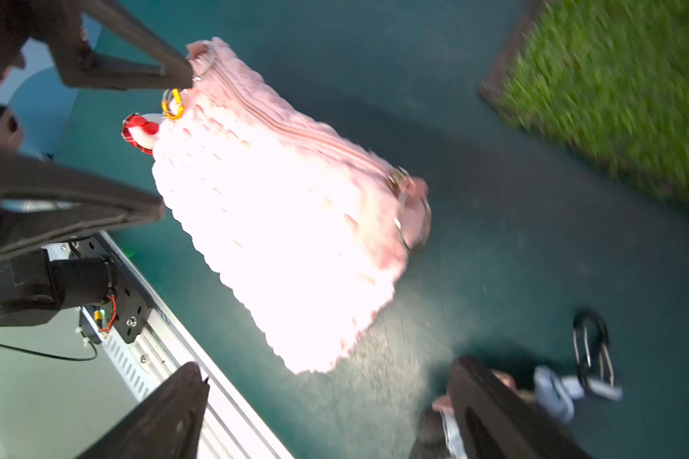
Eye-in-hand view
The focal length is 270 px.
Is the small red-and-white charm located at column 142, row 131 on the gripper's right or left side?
I'd say left.
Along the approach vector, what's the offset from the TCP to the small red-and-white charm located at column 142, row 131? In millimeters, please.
Approx. 242 millimeters.
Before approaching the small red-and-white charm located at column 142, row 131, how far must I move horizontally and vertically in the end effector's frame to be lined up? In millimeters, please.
You'd move 200 millimeters to the left and 46 millimeters up.
